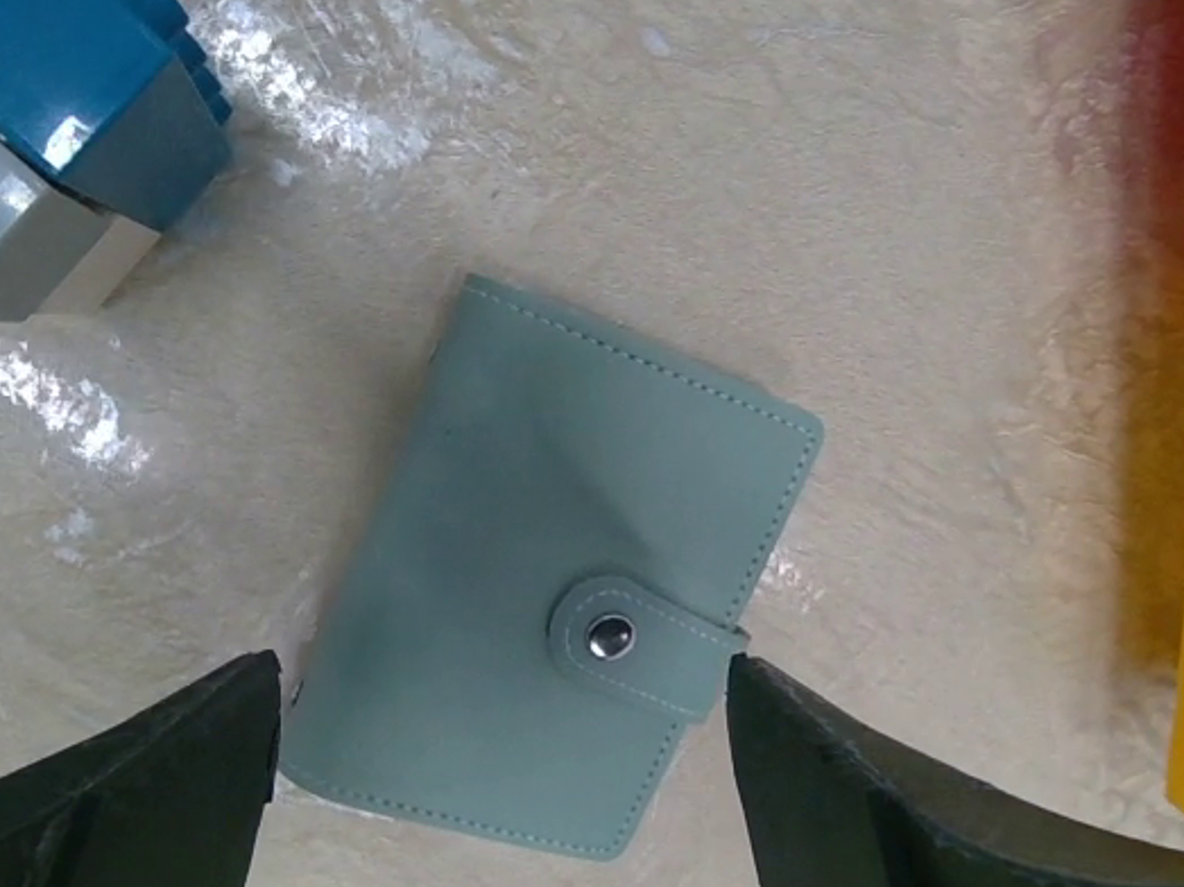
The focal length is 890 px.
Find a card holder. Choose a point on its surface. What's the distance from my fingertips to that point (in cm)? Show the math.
Where the fingertips would meet: at (499, 676), depth: about 14.8 cm
Card holder: at (530, 630), depth: about 16.7 cm
Forward = object depth - fingertip depth = 16.7 - 14.8 = 1.9 cm
Right of the fingertips: about 0.5 cm
Down from the fingertips: about -0.5 cm
Straight-line distance = sqrt(forward^2 + right^2 + down^2) = sqrt(1.9^2 + 0.5^2 + (-0.5)^2) = 2.0 cm
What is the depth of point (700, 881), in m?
0.216
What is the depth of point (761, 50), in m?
0.162
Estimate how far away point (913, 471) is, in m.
0.193
